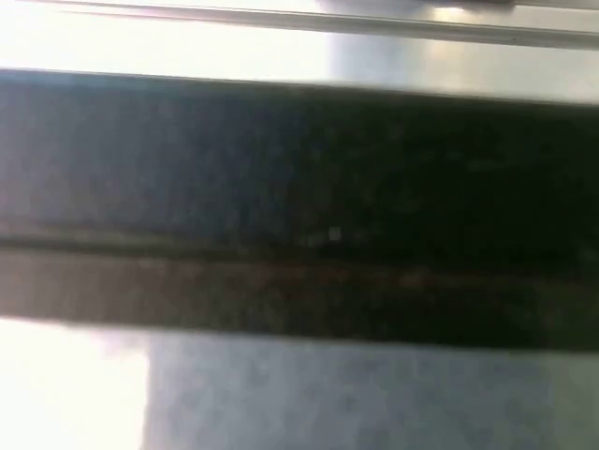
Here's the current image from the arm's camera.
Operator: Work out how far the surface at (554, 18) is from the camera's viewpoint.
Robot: 19.6cm
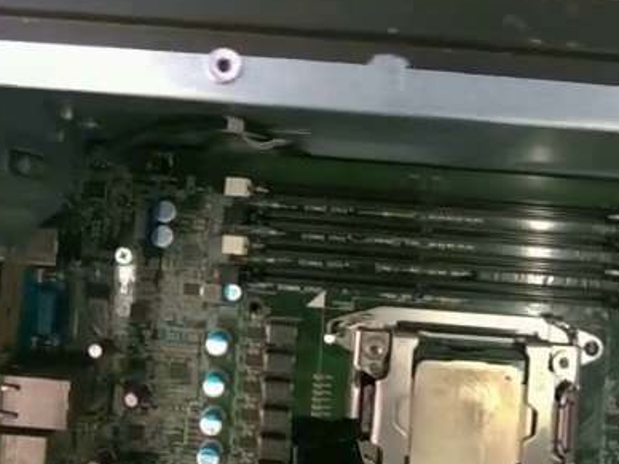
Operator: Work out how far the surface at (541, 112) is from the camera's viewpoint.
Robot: 8.9cm
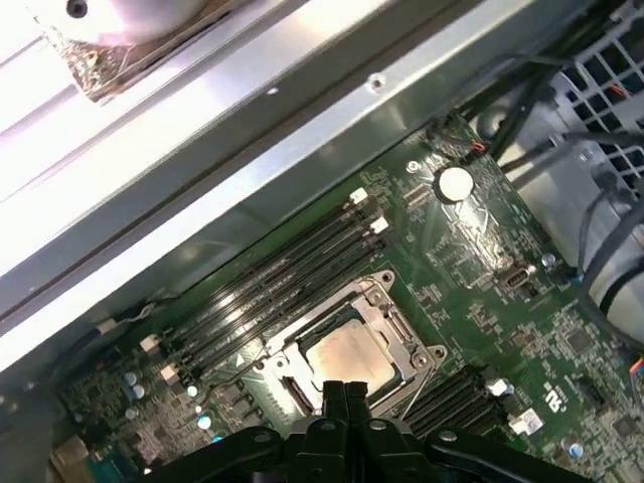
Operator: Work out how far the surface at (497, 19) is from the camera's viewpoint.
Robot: 9.7cm
